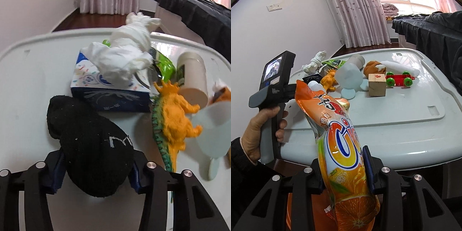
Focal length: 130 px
Is it the tipped paper cup seen at (x=193, y=75) or the green wrapper seen at (x=164, y=64) that's closer to the camera?
=> the tipped paper cup
How long would a straight line from the blue tissue box seen at (x=108, y=93) to the orange toy dinosaur seen at (x=172, y=116) be? Measure in inches.
=> approx. 2.4 in
Who's farther from the camera here, the black sock seen at (x=87, y=133) or the white table seen at (x=1, y=100)?
=> the white table
Is the separation between the orange toy dinosaur seen at (x=172, y=116) and the camera under 3 in?
=> no
